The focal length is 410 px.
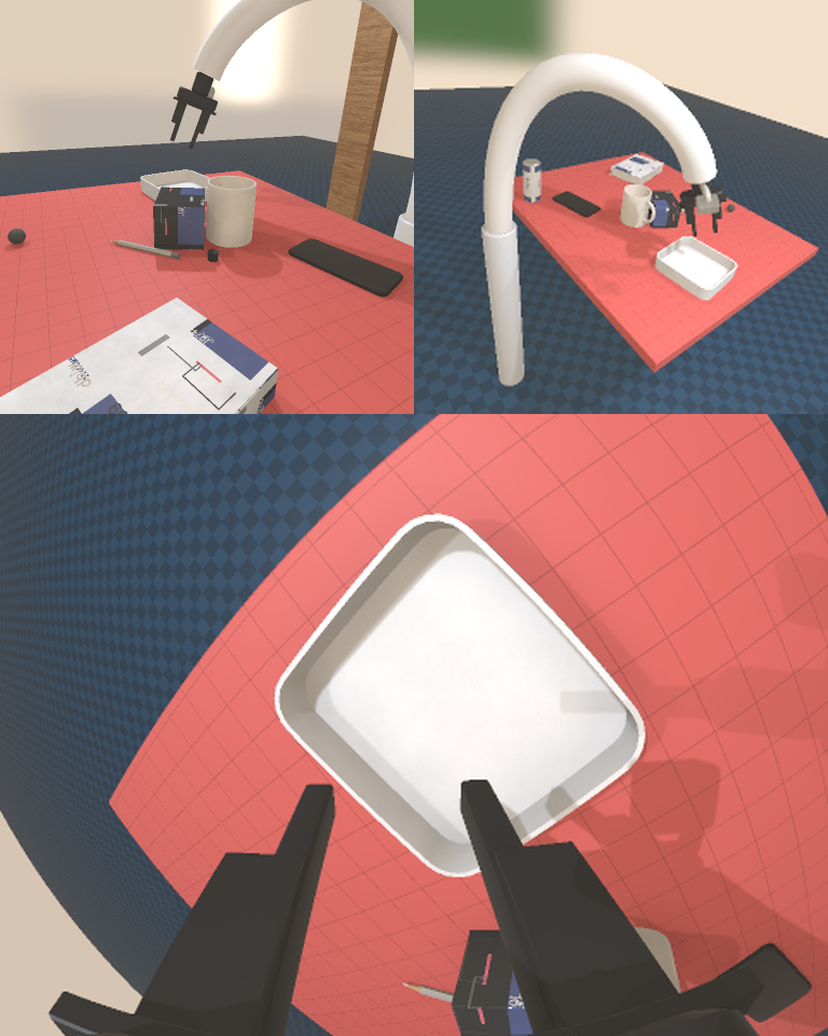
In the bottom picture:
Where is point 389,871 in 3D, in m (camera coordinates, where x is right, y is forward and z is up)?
(-0.019, 0.307, -0.113)

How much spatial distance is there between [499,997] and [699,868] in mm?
169

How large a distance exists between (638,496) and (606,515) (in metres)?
0.023

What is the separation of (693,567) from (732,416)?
10.1 centimetres

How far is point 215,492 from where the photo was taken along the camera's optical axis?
908 millimetres

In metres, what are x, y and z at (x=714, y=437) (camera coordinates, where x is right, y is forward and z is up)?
(0.167, 0.146, 0.159)

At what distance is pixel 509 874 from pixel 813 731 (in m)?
0.264

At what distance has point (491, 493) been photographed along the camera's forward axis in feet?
0.646

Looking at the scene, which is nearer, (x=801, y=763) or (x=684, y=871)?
(x=801, y=763)

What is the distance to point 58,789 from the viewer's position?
1757 millimetres

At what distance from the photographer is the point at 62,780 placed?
170.1cm

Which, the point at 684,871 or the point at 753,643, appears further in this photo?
the point at 684,871

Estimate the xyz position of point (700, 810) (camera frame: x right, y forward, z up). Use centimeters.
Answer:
(18.9, 22.3, -5.8)

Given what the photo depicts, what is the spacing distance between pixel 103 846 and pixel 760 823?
2.581 metres

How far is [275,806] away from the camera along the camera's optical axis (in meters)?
0.317

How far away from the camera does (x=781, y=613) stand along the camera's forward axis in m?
0.168

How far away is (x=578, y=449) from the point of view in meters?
0.175

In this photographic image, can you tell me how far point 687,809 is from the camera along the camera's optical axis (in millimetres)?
226

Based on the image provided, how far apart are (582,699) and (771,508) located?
169 mm

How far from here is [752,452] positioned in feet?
0.462
